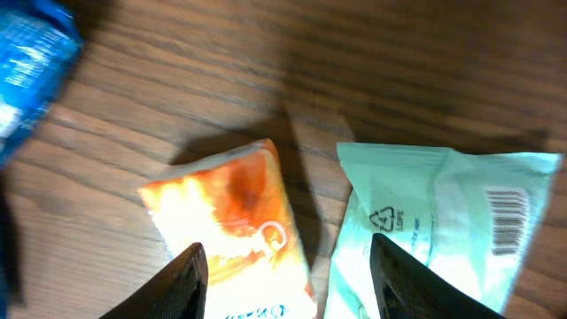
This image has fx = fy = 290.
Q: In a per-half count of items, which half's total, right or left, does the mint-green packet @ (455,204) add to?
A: right
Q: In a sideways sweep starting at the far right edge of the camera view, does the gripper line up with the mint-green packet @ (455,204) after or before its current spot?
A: before
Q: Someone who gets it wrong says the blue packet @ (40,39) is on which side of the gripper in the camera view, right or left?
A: right
